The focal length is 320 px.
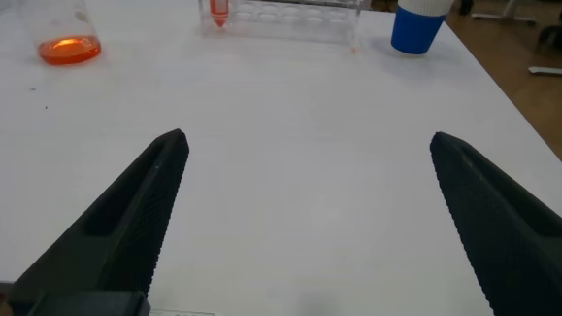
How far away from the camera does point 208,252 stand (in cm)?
24.0

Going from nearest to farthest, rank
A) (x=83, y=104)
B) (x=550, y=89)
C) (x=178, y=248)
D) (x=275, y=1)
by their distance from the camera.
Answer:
(x=178, y=248)
(x=83, y=104)
(x=275, y=1)
(x=550, y=89)

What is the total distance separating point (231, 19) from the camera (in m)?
0.493

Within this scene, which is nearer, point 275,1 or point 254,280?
point 254,280

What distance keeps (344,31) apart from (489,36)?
8.349ft

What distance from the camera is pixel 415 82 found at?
430 millimetres

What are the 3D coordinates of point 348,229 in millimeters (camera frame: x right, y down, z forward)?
(56, 59, 260)

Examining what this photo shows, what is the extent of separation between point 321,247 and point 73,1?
1.318 feet

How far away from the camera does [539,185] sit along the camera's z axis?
0.307m

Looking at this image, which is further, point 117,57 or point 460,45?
point 460,45

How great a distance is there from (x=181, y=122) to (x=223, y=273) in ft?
0.591

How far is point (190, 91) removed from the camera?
1.271 ft

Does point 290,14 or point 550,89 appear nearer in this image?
point 290,14

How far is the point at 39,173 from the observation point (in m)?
0.283

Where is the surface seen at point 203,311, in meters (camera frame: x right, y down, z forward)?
(-0.052, 0.102, 0.210)

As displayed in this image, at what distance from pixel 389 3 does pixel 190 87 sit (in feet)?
9.671

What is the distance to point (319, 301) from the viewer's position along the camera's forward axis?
0.219 meters

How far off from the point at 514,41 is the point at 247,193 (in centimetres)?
290.4

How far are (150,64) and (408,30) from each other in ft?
1.209

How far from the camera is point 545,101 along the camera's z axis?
1.765 meters

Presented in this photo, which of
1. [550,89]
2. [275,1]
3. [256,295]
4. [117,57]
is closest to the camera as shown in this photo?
[256,295]

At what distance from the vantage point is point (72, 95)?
1.208ft

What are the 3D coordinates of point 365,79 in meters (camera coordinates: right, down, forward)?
(0.116, -0.108, 0.430)
